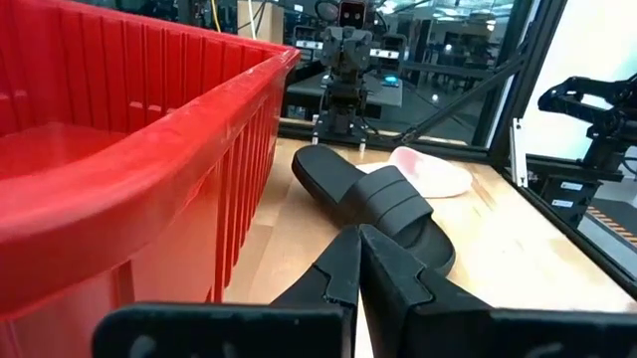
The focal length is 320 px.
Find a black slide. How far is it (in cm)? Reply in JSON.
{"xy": [374, 198], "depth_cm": 37.4}
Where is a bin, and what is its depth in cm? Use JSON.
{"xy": [140, 95], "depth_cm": 55.8}
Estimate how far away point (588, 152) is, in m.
0.741
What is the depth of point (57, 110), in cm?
56.0
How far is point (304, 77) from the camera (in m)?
1.104
